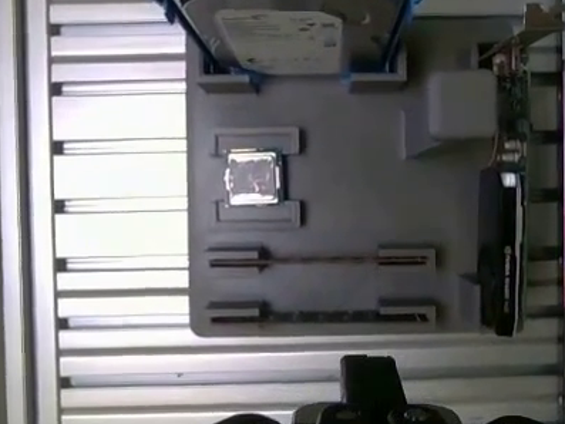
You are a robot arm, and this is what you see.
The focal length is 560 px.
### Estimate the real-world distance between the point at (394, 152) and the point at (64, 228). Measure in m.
0.226 meters

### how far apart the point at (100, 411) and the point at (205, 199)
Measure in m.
0.162 meters

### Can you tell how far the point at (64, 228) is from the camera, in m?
0.389 meters

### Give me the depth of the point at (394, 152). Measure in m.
0.363 meters

